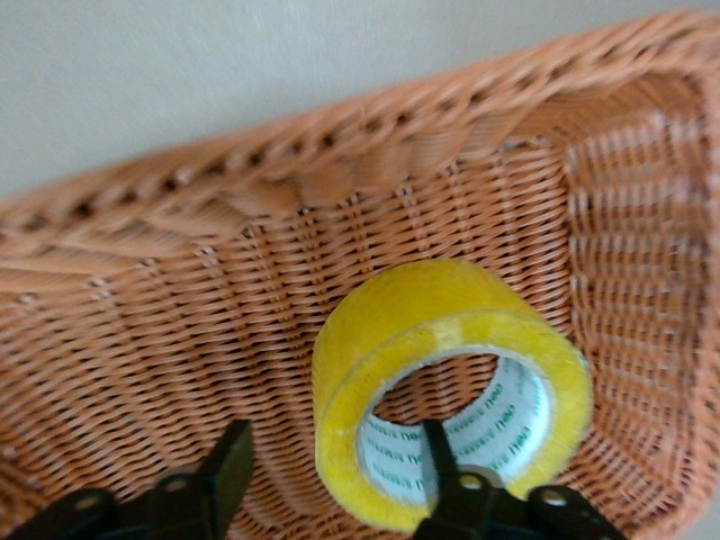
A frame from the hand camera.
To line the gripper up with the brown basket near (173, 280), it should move 66 millimeters left and 59 millimeters up.
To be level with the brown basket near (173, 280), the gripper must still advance 16 millimeters.
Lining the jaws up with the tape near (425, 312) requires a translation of 32 millimeters right and 51 millimeters up.
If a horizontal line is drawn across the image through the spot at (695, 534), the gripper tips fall above it.
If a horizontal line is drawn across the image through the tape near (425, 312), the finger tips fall below it.
